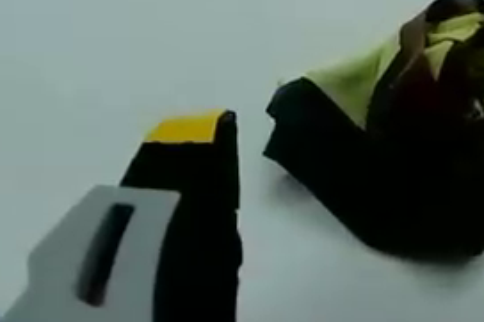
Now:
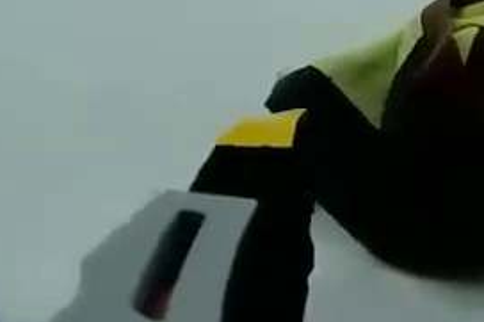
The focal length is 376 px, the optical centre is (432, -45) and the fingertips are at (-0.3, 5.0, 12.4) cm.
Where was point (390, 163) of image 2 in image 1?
[375, 162]
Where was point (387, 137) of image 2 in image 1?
[371, 139]
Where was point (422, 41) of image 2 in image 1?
[400, 56]
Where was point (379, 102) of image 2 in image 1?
[363, 108]
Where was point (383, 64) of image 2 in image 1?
[366, 76]
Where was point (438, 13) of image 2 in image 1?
[414, 30]
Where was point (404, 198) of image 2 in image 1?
[385, 192]
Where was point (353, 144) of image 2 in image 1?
[341, 146]
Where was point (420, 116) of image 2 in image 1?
[398, 122]
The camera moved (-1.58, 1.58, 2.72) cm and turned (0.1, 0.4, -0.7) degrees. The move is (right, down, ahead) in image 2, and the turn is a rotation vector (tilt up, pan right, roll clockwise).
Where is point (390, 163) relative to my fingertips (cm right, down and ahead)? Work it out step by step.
Match in image 1: (375, 162)
Lens distortion: too large to triangulate
Depth ≈ 16.7 cm
Right of the camera ≈ -2.1 cm
Down from the camera ≈ 10.4 cm
From the fingertips = (right, down, depth) − fingertips = (-2.1, 10.4, 16.7) − (-0.3, 5.0, 12.4) = (-1.8, 5.4, 4.3) cm
Would the fingertips close on that exact spot? no
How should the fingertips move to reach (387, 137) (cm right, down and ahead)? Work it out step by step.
Match in image 1: (371, 139)
Lens distortion: too large to triangulate
Depth ≈ 17.5 cm
Right of the camera ≈ -2.3 cm
Down from the camera ≈ 9.3 cm
From the fingertips = (right, down, depth) − fingertips = (-2.3, 9.3, 17.5) − (-0.3, 5.0, 12.4) = (-2.0, 4.3, 5.1) cm
Would the fingertips close on that exact spot? no
